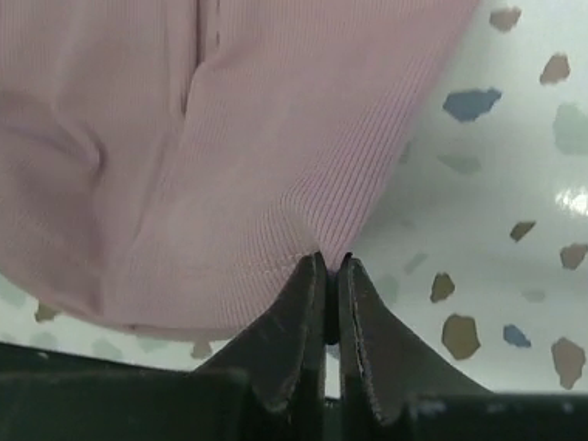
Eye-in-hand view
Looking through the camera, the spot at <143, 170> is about 0.23 m away.
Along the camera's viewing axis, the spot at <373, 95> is 0.19 m out.
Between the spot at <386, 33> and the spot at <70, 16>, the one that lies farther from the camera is the spot at <70, 16>.
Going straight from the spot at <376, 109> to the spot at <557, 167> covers 0.07 m.
